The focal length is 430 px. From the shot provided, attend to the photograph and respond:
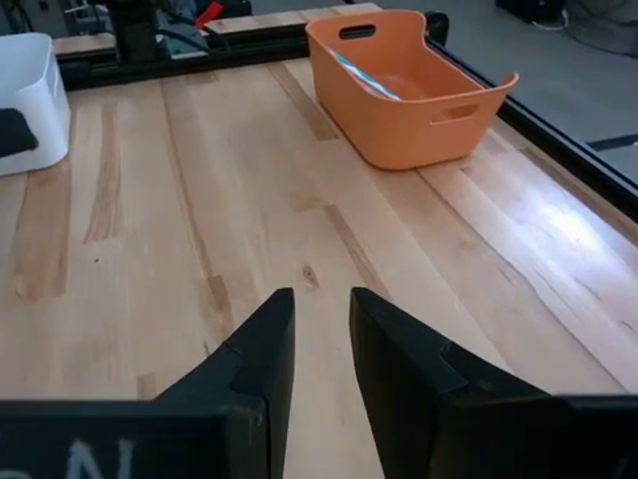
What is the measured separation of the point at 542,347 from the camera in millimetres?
285

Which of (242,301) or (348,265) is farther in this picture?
(348,265)

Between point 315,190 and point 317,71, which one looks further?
point 317,71

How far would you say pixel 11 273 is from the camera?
30.6cm

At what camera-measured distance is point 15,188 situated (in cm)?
37.5

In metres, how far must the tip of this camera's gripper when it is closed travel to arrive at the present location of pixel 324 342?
0.176

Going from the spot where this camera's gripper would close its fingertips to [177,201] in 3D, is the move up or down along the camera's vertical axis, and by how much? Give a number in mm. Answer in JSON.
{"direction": "up", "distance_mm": 51}

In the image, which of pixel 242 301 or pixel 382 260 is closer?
pixel 242 301

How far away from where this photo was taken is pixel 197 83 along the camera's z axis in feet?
1.741

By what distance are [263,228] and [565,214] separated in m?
0.254

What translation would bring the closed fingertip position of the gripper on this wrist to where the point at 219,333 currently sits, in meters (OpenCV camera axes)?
(-0.068, 0.044, 0.170)

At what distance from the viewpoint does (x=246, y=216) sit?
36.1cm

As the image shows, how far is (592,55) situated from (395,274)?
10.251 ft

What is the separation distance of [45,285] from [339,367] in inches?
8.60

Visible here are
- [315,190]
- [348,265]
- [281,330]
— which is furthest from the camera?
[315,190]

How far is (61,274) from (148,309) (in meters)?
0.078

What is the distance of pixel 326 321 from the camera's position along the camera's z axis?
291 millimetres

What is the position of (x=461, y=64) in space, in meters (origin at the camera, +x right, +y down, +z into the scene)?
(0.175, -0.216, 0.542)

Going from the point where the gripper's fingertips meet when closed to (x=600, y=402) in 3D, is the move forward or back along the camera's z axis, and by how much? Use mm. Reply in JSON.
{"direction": "back", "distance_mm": 71}

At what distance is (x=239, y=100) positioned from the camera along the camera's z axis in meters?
0.500

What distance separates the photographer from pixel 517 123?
1.543 ft

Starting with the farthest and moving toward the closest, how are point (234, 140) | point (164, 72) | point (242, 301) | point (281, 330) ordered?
point (164, 72) → point (234, 140) → point (242, 301) → point (281, 330)

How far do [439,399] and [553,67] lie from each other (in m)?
3.059

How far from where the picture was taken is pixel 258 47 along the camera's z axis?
0.569 m

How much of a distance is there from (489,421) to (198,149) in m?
0.416

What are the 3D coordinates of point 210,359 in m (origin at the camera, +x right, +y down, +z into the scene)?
(-0.017, 0.019, 0.067)

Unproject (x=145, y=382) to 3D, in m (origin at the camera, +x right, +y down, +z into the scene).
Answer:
(-0.105, 0.086, 0.254)
